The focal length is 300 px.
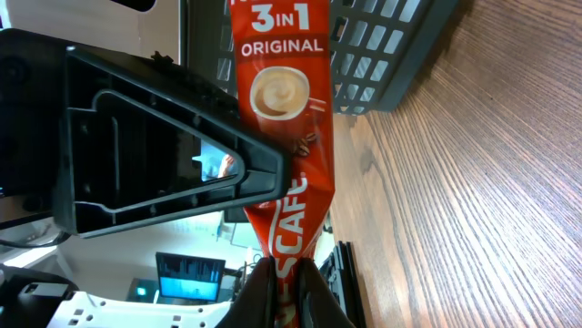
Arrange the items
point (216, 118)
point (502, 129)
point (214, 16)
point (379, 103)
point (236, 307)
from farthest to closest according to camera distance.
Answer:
point (379, 103), point (214, 16), point (502, 129), point (216, 118), point (236, 307)

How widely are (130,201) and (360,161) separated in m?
0.433

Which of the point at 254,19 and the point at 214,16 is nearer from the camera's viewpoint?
the point at 254,19

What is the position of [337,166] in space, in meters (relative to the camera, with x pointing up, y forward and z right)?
(-0.007, 0.600, 0.101)

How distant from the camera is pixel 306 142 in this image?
0.089 metres

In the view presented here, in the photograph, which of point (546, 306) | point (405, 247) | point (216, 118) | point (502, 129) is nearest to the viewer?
point (216, 118)

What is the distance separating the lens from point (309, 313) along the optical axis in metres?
0.060

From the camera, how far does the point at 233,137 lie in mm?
87

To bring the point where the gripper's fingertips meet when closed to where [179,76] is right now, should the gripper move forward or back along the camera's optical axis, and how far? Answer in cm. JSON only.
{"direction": "forward", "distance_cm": 2.2}

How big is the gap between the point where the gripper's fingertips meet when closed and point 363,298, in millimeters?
359

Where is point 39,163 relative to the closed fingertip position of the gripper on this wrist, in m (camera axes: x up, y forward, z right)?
(0.035, 0.005, -0.085)

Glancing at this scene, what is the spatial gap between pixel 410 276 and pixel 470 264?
84 mm

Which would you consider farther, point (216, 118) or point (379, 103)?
point (379, 103)

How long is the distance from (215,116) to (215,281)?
1720 mm

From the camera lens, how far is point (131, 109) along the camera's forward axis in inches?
4.16

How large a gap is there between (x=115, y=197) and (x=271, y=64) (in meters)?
0.072

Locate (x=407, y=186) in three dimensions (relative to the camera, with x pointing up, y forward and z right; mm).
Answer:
(-27, 347, 141)

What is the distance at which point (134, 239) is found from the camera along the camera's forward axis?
10.995ft

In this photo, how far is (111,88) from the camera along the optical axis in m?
0.091

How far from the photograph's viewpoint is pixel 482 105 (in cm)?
25.8

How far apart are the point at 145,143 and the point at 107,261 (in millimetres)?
3927

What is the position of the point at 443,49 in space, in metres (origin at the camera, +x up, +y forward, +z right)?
(0.126, 0.325, 0.172)

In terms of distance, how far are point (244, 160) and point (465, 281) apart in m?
0.243

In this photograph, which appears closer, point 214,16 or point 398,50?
point 214,16

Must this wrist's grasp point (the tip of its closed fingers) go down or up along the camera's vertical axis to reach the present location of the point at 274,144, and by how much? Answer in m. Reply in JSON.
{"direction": "up", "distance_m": 0.040}

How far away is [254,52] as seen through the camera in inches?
3.44

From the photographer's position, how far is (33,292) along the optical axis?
0.318 metres
